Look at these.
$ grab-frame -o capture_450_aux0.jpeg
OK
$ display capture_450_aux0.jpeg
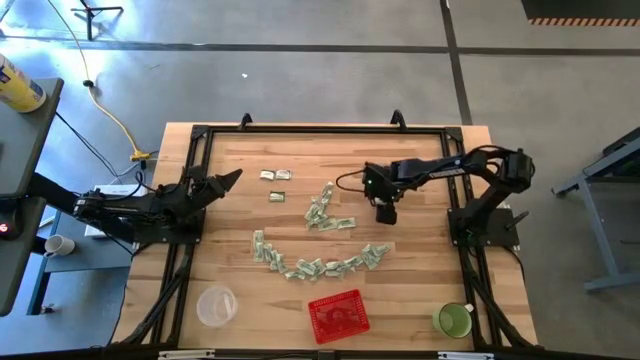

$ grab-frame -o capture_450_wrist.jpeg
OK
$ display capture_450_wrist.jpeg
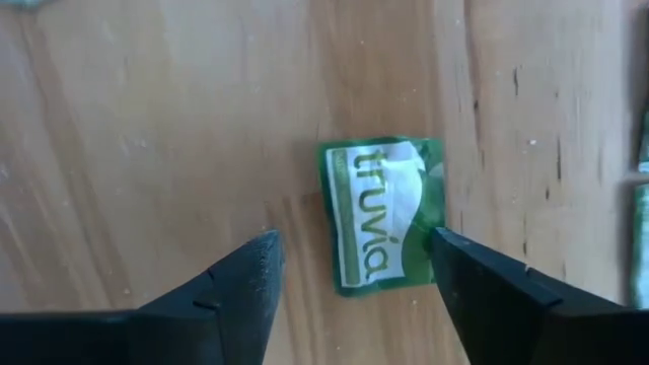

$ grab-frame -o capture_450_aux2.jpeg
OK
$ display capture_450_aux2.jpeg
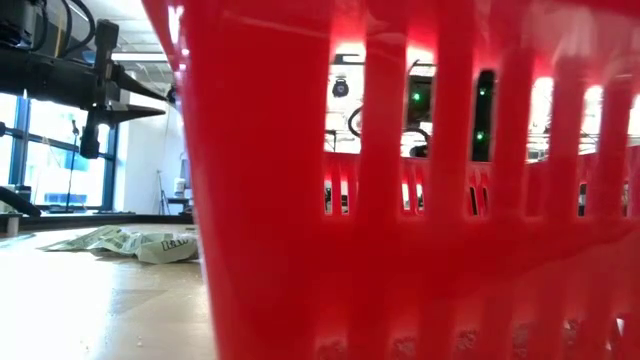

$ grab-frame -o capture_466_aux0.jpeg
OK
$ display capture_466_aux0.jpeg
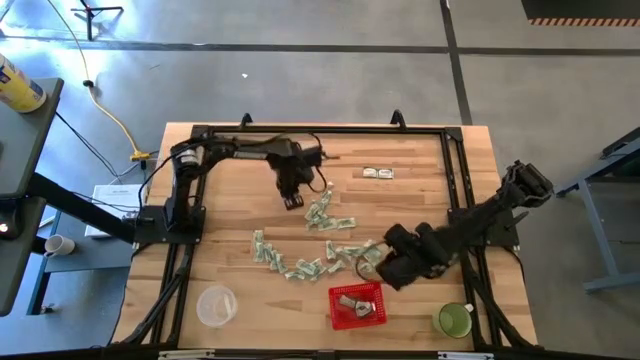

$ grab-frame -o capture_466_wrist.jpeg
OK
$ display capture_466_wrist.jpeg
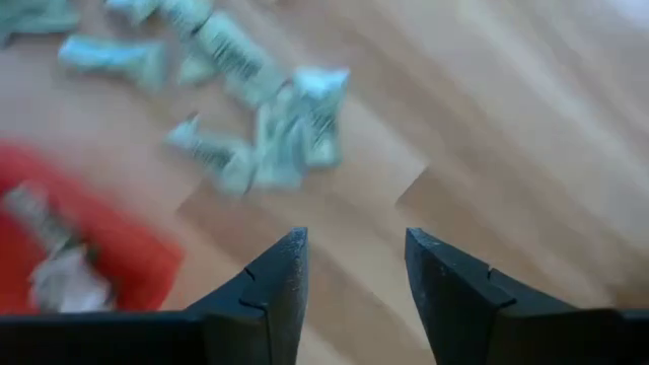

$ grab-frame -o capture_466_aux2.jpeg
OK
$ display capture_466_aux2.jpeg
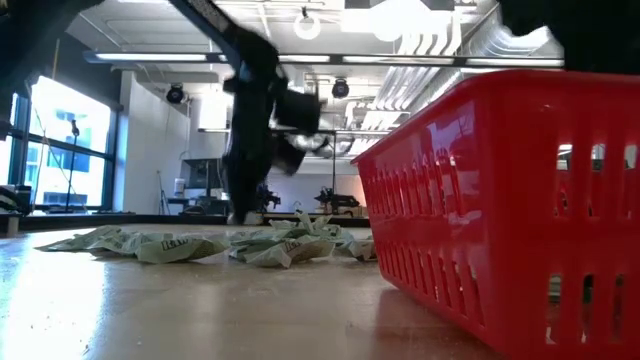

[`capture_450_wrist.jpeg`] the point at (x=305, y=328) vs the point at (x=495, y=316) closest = the point at (x=495, y=316)
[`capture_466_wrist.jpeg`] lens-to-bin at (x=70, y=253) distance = 18 centimeters
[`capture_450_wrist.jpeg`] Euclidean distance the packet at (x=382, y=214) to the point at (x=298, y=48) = 5 centimeters
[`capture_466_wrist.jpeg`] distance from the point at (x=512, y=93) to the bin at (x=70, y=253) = 29 centimeters
